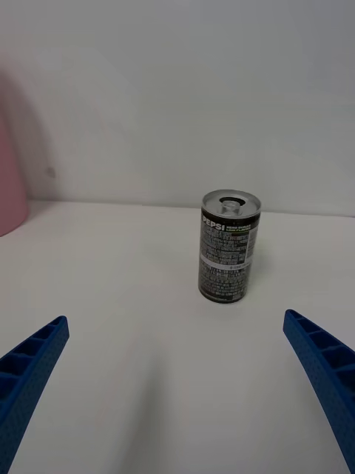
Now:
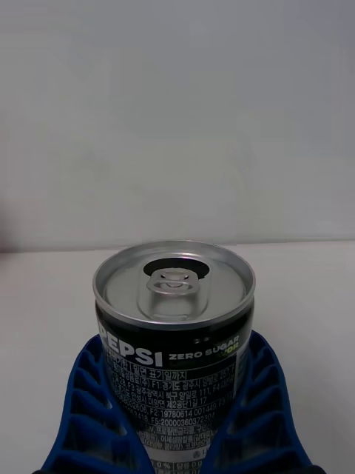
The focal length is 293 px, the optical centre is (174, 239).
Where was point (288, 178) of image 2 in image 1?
[267, 163]
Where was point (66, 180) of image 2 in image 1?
[115, 150]
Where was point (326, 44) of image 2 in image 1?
[293, 74]
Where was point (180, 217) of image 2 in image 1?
[190, 185]
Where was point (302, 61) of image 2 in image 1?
[277, 83]
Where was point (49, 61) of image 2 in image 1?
[117, 70]
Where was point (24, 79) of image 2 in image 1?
[100, 80]
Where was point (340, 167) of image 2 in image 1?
[305, 157]
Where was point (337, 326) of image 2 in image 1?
[286, 257]
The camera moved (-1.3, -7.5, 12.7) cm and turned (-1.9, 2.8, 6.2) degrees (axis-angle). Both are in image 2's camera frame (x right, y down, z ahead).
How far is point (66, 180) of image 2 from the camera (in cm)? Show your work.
In image 1: (115, 150)
Lens distortion: small
Corrected for the turn = (115, 150) rotated by (1.9, -2.8, -6.2) degrees = (89, 146)
Parallax in y = 146 − 180 = -34 px
Pixels from centre = 146 − 239 = -93 px
Depth = (focal length × move down − pixels from centre × move ahead) ÷ parallax = (293 × (-7.5) − (-93) × 12.7) ÷ (-34) = (-2197.5 − (-1181.1)) ÷ (-34) = -1016.4 ÷ (-34) = 29.9 cm
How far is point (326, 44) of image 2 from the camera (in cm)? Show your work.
In image 1: (293, 74)
Lens distortion: small
Corrected for the turn = (293, 74) rotated by (1.9, -2.8, -6.2) degrees = (260, 53)
Parallax in x = 260 − 326 = -66 px
Pixels from centre = 260 − 174 = 86 px
Depth = (focal length × move right − pixels from centre × move ahead) ÷ parallax = (293 × (-1.3) − 86 × 12.7) ÷ (-66) = (-380.9 − 1092.2) ÷ (-66) = -1473.1 ÷ (-66) = 22.3 cm
